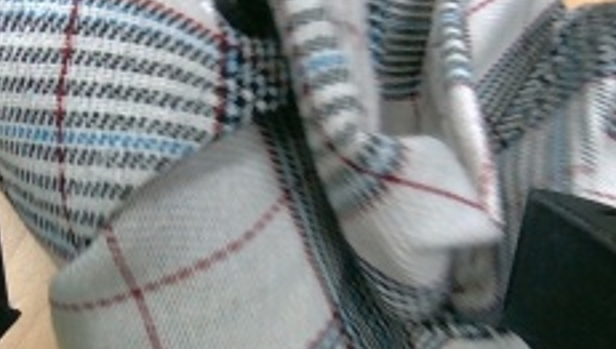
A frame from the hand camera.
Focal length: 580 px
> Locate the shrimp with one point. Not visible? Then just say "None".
None
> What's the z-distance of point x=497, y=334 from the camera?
133 millimeters
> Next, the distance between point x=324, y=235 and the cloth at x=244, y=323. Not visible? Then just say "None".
21 millimeters
